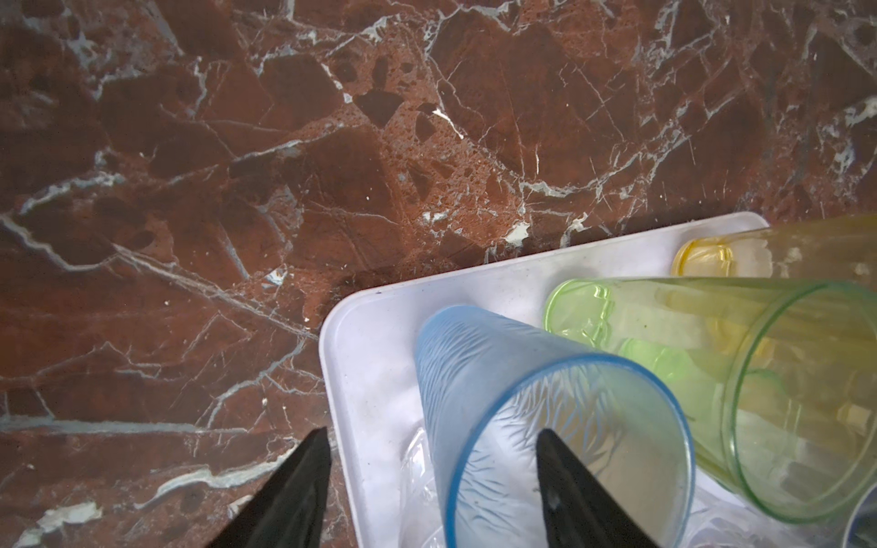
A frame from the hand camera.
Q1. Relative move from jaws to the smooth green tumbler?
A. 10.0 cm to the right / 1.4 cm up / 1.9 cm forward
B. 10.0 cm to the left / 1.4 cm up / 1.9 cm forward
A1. A. 10.0 cm to the right / 1.4 cm up / 1.9 cm forward

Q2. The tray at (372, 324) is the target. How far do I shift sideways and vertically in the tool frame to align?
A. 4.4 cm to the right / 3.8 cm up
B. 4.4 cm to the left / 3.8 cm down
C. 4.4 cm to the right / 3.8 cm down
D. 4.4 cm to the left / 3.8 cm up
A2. B. 4.4 cm to the left / 3.8 cm down

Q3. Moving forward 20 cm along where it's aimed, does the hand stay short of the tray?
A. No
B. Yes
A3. A. No

